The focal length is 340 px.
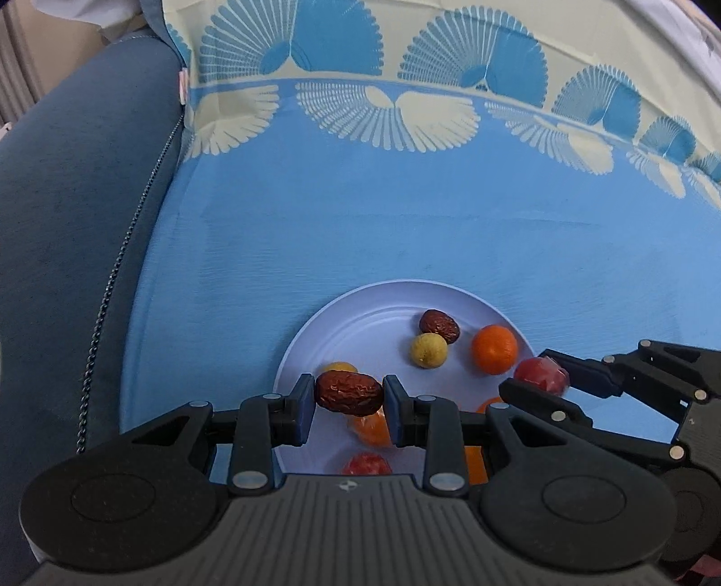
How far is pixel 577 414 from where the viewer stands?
12.5cm

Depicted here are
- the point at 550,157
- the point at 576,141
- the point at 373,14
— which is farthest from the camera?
the point at 576,141

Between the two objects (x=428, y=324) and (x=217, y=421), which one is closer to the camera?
(x=217, y=421)

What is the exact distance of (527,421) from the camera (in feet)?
0.28

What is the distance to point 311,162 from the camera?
0.37m

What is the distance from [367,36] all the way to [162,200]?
1.188ft

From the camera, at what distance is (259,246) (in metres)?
0.30

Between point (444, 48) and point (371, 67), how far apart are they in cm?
12.1

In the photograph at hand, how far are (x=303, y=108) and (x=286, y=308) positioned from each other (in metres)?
0.32

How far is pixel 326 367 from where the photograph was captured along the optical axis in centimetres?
22.9

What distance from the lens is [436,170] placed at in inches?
14.81

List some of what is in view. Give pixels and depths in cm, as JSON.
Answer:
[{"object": "blue cloth", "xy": [406, 234], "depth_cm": 32.4}, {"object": "date", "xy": [349, 391], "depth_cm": 13.6}, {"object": "plate", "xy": [316, 343], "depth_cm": 23.8}]

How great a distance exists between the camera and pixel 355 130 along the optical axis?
0.41m

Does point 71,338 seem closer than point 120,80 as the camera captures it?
Yes

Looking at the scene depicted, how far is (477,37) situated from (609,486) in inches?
22.80

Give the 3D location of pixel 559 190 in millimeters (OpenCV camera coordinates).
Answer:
(284, -151, 379)

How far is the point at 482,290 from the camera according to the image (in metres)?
0.29

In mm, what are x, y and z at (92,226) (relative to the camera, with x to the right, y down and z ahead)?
(-208, -60, 205)
